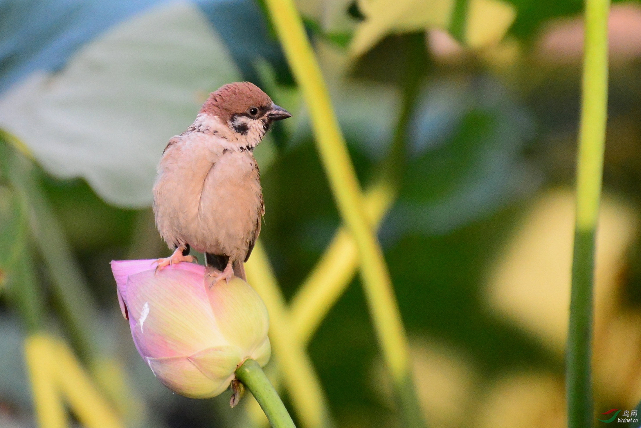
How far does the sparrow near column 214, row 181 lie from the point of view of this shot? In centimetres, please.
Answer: The sparrow near column 214, row 181 is at a depth of 42.4 centimeters.
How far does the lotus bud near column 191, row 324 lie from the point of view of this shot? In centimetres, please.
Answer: The lotus bud near column 191, row 324 is at a depth of 39.3 centimeters.
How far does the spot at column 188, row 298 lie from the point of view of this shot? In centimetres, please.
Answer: The spot at column 188, row 298 is at a depth of 39.2 centimeters.
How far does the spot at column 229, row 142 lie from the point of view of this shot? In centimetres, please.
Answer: The spot at column 229, row 142 is at a depth of 43.7 centimeters.
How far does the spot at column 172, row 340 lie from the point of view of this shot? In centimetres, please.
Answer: The spot at column 172, row 340 is at a depth of 38.9 centimeters.
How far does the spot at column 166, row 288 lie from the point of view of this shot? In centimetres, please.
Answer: The spot at column 166, row 288 is at a depth of 39.0 centimeters.
